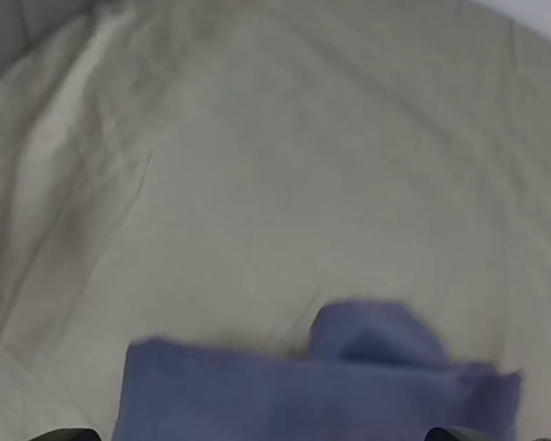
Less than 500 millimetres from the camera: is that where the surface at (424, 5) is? no
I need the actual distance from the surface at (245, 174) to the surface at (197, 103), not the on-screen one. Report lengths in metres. 0.101 metres
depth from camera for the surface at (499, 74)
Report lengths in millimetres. 527 millimetres
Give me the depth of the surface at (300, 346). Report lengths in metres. 0.241 metres
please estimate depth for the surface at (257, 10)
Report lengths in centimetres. 50.2 centimetres
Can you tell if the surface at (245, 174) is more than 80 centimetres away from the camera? no
